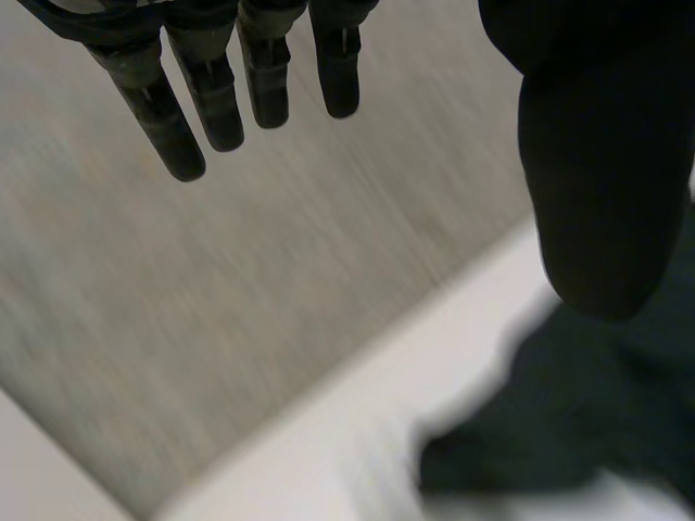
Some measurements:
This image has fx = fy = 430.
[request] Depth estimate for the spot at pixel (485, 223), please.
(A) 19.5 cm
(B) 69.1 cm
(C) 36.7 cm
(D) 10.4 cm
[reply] B
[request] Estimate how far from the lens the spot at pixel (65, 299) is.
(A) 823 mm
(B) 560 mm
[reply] B
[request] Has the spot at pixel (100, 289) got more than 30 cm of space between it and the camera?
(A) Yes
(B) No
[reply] A
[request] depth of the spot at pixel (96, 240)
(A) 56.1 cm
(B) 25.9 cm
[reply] A
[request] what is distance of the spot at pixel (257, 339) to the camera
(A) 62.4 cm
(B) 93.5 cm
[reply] A
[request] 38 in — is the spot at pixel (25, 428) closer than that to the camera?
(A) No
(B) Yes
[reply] B
